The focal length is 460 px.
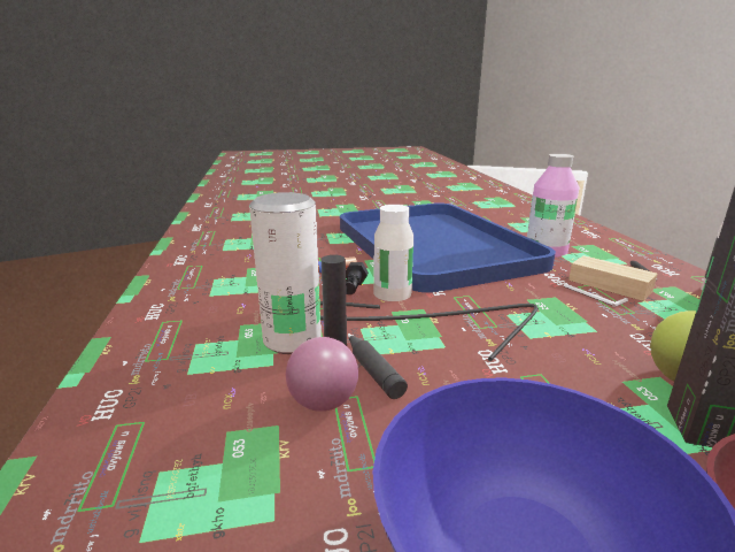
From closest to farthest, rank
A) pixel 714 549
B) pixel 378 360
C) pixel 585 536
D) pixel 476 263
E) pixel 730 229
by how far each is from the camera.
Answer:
pixel 714 549
pixel 585 536
pixel 730 229
pixel 378 360
pixel 476 263

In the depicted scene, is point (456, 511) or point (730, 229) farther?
point (730, 229)

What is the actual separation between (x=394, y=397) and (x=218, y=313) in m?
0.23

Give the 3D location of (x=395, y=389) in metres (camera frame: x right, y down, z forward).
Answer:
(0.021, 0.085, 0.346)

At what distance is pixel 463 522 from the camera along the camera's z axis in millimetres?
249

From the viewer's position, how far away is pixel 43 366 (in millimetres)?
2016

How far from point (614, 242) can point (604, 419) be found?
50.6cm

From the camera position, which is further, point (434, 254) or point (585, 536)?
point (434, 254)

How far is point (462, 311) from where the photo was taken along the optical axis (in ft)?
1.56

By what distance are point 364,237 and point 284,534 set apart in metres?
0.45

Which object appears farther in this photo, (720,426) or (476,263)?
(476,263)

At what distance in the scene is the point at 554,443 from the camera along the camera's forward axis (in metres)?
0.28

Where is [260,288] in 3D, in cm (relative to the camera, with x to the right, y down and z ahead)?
(-9.1, 1.0, 39.1)

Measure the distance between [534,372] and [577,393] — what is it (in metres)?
0.11

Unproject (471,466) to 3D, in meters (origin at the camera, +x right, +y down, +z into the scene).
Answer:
(0.062, 0.113, 0.276)

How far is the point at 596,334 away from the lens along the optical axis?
0.44 meters

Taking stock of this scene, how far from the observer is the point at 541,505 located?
10.20 inches

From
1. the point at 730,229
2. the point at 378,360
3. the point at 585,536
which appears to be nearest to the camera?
the point at 585,536

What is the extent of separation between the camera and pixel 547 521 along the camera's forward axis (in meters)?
0.25

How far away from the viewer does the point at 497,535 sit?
0.794ft

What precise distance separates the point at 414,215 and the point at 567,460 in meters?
0.58

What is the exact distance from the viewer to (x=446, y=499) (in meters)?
0.26

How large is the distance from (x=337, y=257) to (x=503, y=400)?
17.6cm
